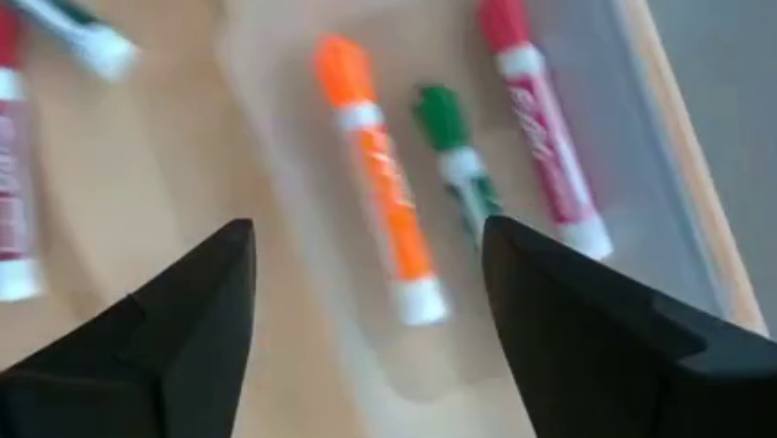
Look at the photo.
With zero at the image's left edge, would a horizontal ruler reading at the orange marker at pixel x=342, y=59 exceed one at the pink dry-erase marker at pixel x=500, y=13?

No

Pushing the pink dry-erase marker at pixel x=500, y=13 away from the orange marker at pixel x=342, y=59: right or left, camera view?

Right

